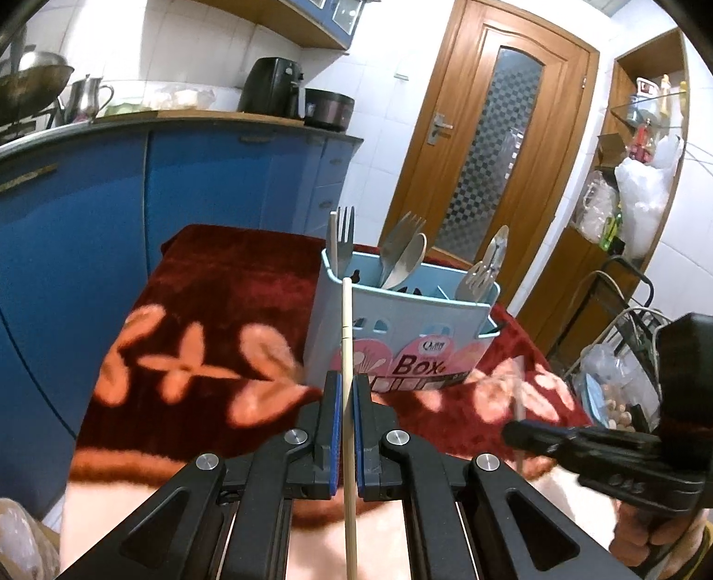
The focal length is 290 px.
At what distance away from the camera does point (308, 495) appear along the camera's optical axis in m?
0.064

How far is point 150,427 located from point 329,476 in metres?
0.178

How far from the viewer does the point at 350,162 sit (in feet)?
4.992

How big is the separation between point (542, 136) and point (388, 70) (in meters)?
0.889

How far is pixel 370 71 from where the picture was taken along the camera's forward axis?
1.250 meters

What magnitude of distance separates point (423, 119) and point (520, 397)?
56.91 inches

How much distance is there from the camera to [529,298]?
134.1cm

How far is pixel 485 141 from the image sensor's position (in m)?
1.249

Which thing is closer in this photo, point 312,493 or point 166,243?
point 312,493

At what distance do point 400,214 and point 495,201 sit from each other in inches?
21.35

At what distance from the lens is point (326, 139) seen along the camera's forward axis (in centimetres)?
113.0

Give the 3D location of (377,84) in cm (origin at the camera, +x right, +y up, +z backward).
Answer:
(12.0, 112.5, -127.7)

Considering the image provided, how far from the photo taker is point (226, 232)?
448 mm

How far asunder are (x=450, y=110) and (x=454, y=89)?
0.126m

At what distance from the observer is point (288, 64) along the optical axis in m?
0.881

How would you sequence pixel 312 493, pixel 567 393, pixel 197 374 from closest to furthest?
pixel 312 493 < pixel 197 374 < pixel 567 393

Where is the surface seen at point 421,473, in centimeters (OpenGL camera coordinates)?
(1.7, -4.7, -6.3)

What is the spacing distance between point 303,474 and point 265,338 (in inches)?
8.87

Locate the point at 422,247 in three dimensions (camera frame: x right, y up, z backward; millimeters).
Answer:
(55, 36, -234)

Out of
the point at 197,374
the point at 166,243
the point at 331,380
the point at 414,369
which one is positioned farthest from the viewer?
the point at 166,243

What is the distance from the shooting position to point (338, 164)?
1.379 metres

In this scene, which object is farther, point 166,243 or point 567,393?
point 166,243

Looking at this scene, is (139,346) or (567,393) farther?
(567,393)
